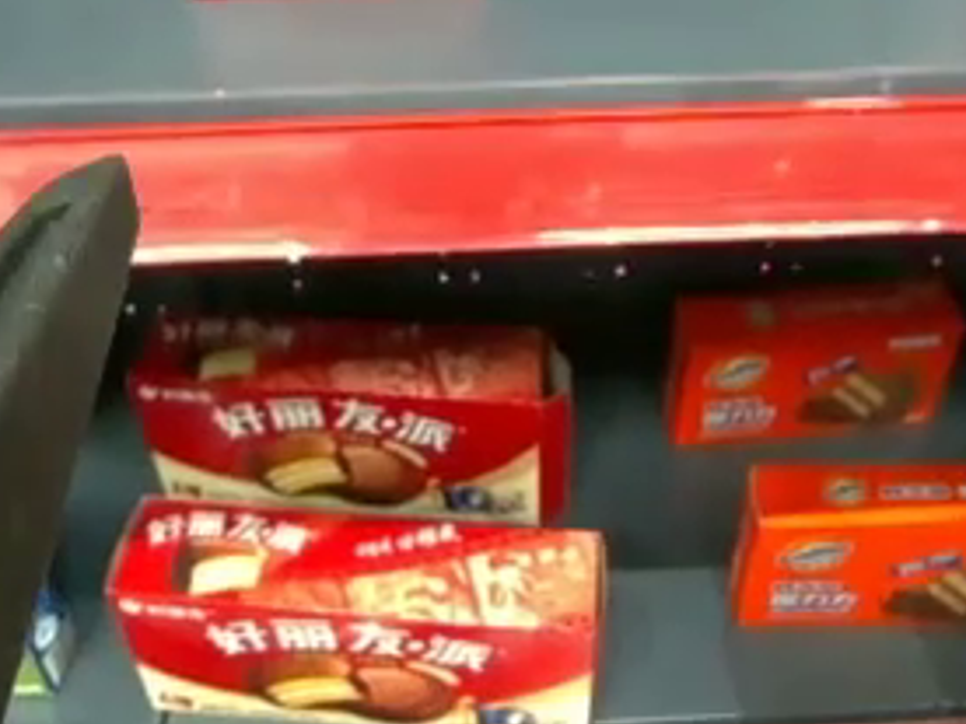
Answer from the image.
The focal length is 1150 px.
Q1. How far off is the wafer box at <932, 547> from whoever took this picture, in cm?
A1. 58.5 cm

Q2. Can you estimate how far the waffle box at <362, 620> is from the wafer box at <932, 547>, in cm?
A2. 29.2 cm

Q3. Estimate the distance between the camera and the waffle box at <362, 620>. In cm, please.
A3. 52.9 cm

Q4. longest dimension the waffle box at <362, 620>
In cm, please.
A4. 23.0 cm

